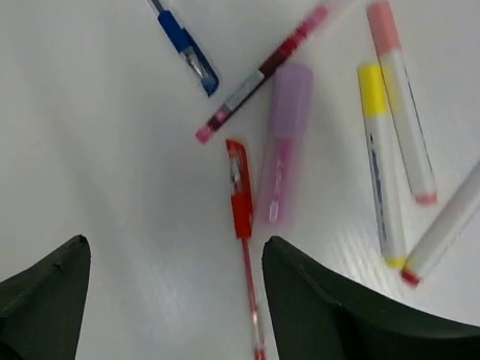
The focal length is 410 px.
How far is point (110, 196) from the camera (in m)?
0.301
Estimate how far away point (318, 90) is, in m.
0.258
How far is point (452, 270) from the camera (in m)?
0.242
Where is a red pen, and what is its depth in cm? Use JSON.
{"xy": [242, 195], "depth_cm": 26.8}
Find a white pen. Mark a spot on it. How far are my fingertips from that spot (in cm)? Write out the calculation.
Where the fingertips would meet: pixel (175, 247), depth: about 14.9 cm
White pen: pixel (371, 87), depth: about 24.3 cm
Ahead = object depth - fingertip depth = 24.3 - 14.9 = 9.4 cm
Right of the fingertips: about 11.5 cm
Down from the fingertips: about -8.1 cm
Straight-line distance = sqrt(ahead^2 + right^2 + down^2) = sqrt(9.4^2 + 11.5^2 + (-8.1)^2) = 16.9 cm
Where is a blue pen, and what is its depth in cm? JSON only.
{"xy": [179, 36], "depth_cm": 27.6}
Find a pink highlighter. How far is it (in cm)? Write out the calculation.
Pixel: (293, 82)
Opposite edges: (274, 224), (296, 63)
Size in pixels = sqrt((296 - 274)^2 + (224 - 63)^2) = 162 px
True size: about 10.0 cm
Distance from the camera = focal length * true size / size in pixels = 410 * 10.0 / 162 = 25.3 cm
